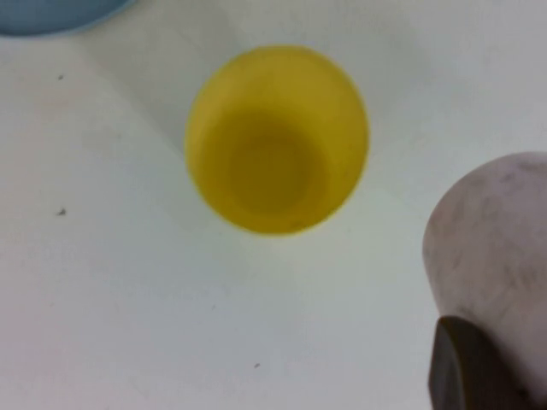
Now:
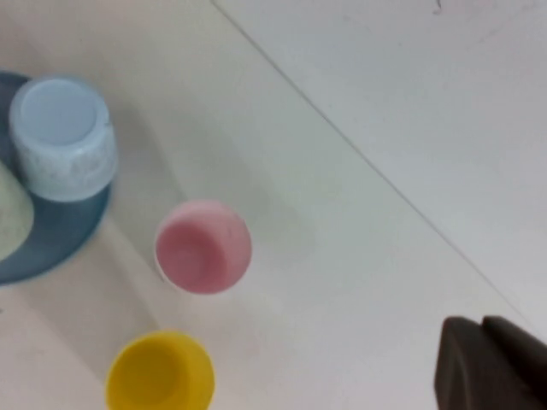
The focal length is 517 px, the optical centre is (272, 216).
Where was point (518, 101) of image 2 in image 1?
out of view
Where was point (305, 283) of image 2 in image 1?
[497, 32]
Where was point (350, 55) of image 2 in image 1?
out of view
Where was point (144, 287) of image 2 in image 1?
[244, 46]
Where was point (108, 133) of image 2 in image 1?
out of view
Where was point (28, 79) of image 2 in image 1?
out of view
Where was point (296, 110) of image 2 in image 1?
out of view
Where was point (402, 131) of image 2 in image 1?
out of view
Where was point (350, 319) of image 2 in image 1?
out of view
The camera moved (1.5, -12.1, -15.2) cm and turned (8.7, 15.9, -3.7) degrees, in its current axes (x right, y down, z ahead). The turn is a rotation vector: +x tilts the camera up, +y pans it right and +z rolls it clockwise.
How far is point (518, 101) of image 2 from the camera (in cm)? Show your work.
Match in image 1: out of view, so can't triangulate
Depth by eye ≈ 65.6 cm
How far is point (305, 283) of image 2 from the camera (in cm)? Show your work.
Match in image 1: (497, 32)
Lens distortion: small
With the camera's turn undone = (497, 32) rotated by (-8.7, -15.9, 3.7) degrees = (343, 136)
Disparity in y = 136 - 283 = -147 px
Pixels from centre = 136 - 216 = -80 px
Depth = (focal length * move down - pixels from centre * move ahead) / disparity = (517 * (-12.1) - (-80) * (-15.2)) / (-147) = (-6255.7 - 1216) / (-147) = -7471.7 / (-147) = 50.8 cm
